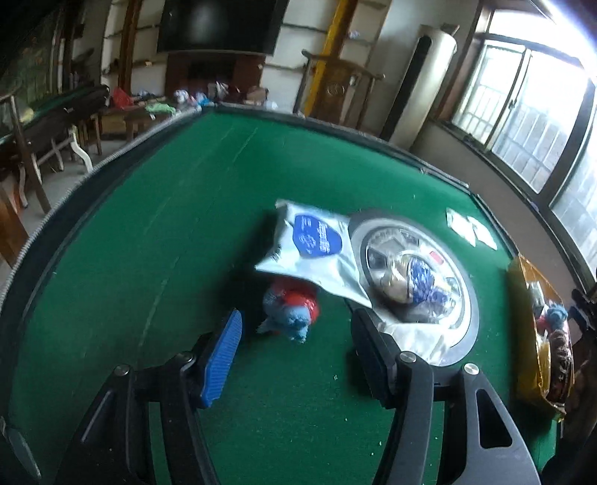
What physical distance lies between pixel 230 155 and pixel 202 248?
197 mm

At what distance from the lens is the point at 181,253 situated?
7.59 inches

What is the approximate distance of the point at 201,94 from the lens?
5.917 feet

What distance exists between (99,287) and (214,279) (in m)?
0.110

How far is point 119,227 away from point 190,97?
237.7 cm

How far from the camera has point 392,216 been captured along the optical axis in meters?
0.323

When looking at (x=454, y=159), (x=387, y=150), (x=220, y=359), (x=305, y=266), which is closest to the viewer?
(x=220, y=359)

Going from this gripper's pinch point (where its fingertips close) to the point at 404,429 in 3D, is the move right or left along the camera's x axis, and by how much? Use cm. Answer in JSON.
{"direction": "right", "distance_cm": 2.8}

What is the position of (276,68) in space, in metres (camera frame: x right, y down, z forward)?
(-0.187, -1.812, 1.718)

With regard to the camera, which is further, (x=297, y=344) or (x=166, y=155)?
(x=166, y=155)

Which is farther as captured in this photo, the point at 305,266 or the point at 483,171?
the point at 483,171

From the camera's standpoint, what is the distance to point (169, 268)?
0.179 metres

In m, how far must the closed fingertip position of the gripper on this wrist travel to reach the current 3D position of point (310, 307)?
0.018

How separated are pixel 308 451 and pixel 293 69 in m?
2.519

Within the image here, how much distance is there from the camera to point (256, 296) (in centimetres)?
18.5

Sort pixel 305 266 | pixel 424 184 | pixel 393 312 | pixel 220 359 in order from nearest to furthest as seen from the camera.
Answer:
pixel 220 359
pixel 305 266
pixel 393 312
pixel 424 184

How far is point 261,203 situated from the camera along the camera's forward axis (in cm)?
26.6

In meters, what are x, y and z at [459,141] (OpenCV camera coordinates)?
(1.285, -0.878, 1.311)

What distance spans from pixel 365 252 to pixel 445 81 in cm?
231.2

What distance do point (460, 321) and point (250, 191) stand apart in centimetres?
30.6

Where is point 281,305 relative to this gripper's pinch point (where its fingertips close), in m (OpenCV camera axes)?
(-0.009, -0.002, 0.010)

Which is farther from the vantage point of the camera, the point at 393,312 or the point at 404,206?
the point at 404,206

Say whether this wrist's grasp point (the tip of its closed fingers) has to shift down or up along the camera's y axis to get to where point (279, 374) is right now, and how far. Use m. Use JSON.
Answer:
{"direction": "down", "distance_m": 0.050}

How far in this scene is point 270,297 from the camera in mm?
148

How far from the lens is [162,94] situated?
1817mm

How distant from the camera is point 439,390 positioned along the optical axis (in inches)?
2.21

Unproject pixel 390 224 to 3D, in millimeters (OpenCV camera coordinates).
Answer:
(134, -40, 303)
